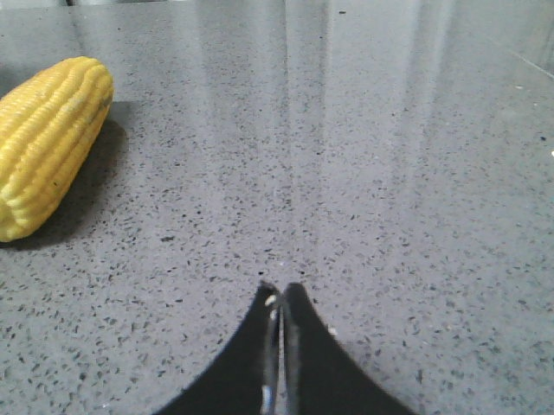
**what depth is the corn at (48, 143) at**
The camera is 20.1 centimeters from the corn at (48, 143).

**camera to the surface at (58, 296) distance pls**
It's about 17.4 centimeters away.

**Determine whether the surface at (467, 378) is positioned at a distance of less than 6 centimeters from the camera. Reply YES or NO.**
NO.

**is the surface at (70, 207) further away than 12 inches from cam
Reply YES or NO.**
NO.

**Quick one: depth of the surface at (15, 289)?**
Maybe 17.7 centimeters.

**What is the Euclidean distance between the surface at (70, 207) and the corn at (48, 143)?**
My estimate is 3.7 centimeters.

